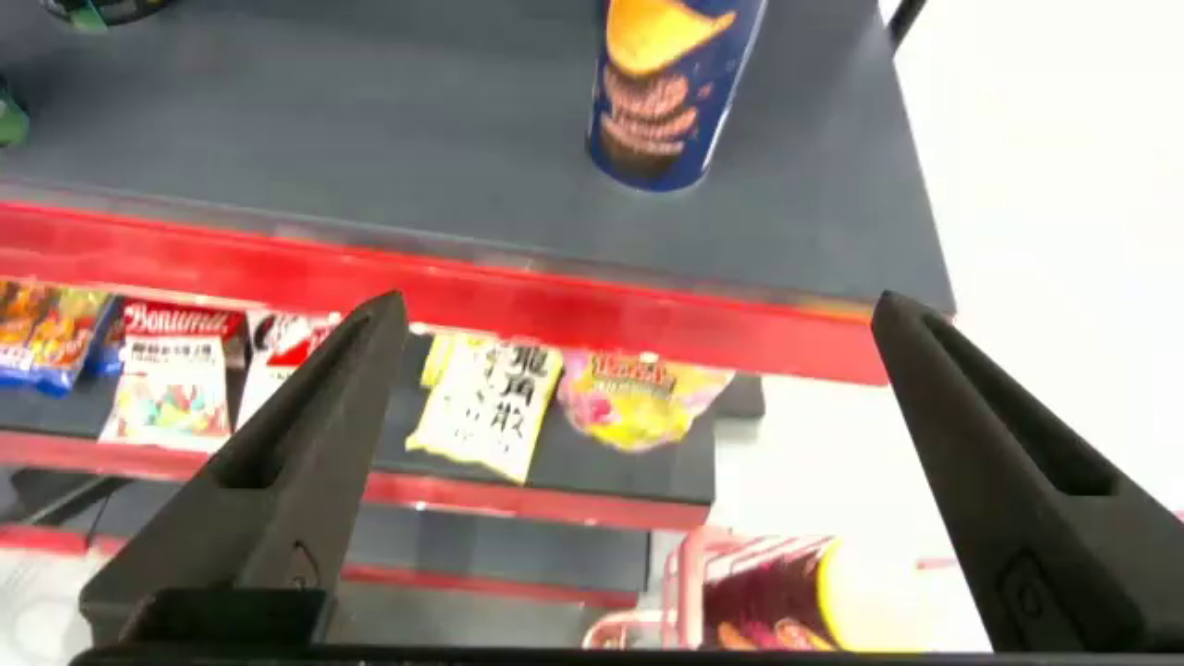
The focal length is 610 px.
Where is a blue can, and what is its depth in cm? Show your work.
Position in the image: (666, 84)
Endpoints: (599, 82), (731, 99)
Size in pixels = √((731 − 599)² + (99 − 82)²) = 133 px
True size ≈ 5.7 cm
Depth = focal length × true size / size in pixels = 610 × 5.7 / 133 = 26.1 cm
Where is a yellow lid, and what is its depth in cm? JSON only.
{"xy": [866, 600], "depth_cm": 32.1}
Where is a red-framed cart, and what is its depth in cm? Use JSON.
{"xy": [689, 555], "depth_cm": 41.9}
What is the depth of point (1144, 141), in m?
1.739
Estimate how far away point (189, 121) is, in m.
0.288
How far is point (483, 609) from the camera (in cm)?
103.1
